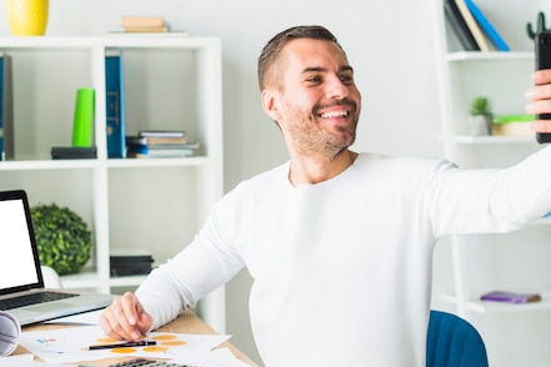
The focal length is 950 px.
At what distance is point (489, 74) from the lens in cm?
373

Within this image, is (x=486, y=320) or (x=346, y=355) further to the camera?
(x=486, y=320)

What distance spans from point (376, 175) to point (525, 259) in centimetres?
198

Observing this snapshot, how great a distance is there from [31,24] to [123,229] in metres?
0.78

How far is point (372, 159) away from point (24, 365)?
94 centimetres

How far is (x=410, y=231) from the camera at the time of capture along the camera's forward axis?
1.96 m

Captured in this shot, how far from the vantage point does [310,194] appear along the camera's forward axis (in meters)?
2.01

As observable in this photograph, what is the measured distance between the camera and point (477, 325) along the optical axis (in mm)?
3731

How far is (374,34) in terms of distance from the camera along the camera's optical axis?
357cm

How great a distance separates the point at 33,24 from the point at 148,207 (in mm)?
753

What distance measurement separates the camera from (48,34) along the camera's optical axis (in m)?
3.25

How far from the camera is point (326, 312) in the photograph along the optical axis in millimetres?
1932

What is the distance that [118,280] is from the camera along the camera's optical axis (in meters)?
3.06

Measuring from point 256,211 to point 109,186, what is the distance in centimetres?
137

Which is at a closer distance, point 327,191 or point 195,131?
point 327,191

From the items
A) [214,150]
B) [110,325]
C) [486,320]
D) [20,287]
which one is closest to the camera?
[110,325]

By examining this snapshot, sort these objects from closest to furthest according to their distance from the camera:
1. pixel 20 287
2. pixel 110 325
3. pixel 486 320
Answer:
pixel 110 325 < pixel 20 287 < pixel 486 320

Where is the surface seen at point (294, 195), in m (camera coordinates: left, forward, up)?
(-0.04, 2.04, -0.03)

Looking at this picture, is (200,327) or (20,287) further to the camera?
(20,287)

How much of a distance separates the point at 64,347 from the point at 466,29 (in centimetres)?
238

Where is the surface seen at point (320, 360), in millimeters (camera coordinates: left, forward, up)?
(-91, 1922, -357)

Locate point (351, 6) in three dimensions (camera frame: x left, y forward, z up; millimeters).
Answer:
(-283, 3542, 656)

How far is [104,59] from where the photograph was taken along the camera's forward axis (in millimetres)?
3034
